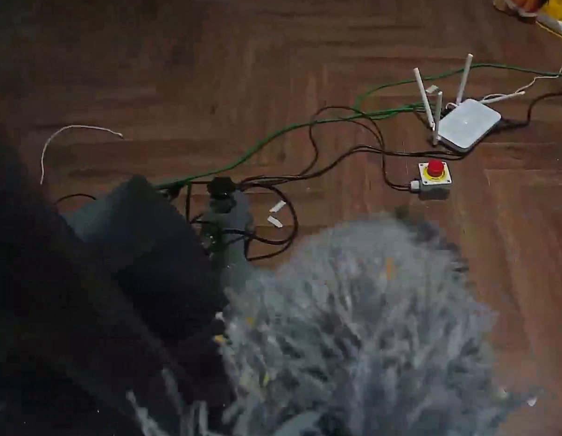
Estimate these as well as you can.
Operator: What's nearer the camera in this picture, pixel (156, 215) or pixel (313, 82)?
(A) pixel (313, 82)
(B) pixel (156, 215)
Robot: B
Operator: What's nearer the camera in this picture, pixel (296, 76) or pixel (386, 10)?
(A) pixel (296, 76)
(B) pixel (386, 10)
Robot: A
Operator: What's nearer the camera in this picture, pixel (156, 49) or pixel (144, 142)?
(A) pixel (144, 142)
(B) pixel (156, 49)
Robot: A
